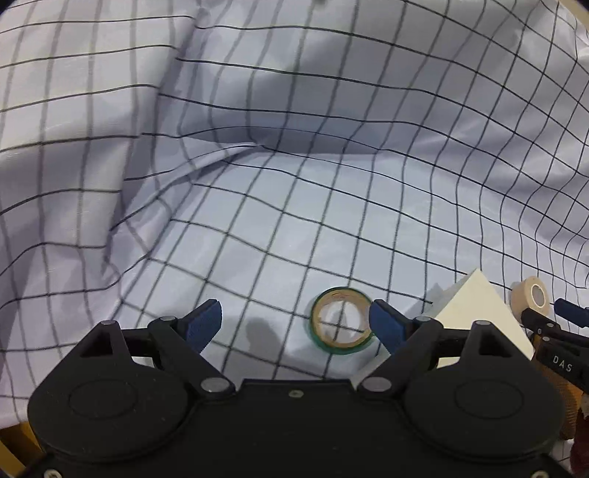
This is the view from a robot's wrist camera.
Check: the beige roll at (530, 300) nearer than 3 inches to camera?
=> Nope.
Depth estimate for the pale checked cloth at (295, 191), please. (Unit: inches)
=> Maybe 9.6 inches.
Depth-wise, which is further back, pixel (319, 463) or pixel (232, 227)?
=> Pixel (232, 227) lies farther out.
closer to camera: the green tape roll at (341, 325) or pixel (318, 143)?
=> The green tape roll at (341, 325) is closest.
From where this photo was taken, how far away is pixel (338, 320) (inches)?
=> That's 7.5 inches.
